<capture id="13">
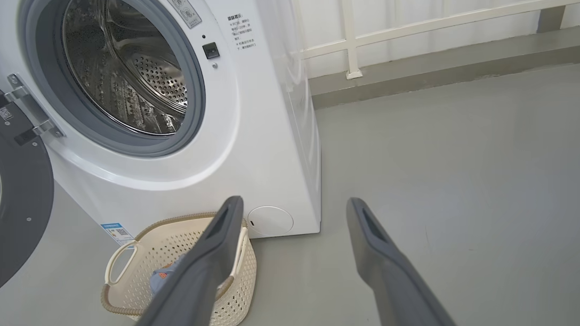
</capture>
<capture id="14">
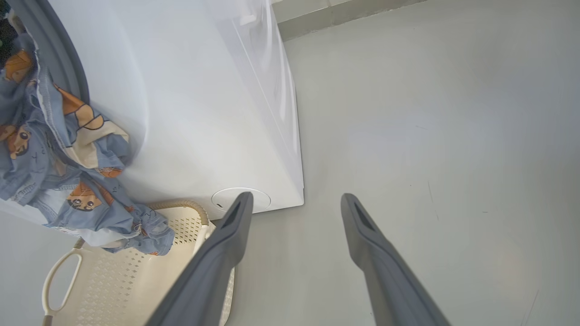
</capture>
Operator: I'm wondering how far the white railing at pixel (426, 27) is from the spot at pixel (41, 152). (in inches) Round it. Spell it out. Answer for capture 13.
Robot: Fifty-one inches.
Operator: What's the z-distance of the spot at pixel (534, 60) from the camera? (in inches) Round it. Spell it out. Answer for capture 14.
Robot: Eighteen inches.
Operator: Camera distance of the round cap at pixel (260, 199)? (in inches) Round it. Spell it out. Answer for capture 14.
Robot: Fifteen inches.
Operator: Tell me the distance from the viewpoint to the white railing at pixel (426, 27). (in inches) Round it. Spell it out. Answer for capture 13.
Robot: Forty-two inches.
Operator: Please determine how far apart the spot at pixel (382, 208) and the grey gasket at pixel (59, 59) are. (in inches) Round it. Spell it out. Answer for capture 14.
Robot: Eighteen inches.
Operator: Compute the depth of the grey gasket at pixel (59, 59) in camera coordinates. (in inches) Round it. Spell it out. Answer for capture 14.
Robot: Seven inches.
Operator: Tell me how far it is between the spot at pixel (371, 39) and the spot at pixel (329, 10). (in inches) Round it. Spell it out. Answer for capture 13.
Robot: Eight inches.
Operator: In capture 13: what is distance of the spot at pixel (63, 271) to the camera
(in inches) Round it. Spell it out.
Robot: Twenty-nine inches.
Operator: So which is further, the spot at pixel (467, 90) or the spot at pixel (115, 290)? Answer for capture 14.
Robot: The spot at pixel (467, 90).
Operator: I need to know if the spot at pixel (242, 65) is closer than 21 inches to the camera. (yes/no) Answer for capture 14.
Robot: Yes.
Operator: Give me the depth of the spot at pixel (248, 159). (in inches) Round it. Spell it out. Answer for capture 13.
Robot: Nineteen inches.
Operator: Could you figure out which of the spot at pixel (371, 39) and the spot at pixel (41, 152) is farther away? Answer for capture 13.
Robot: The spot at pixel (371, 39).
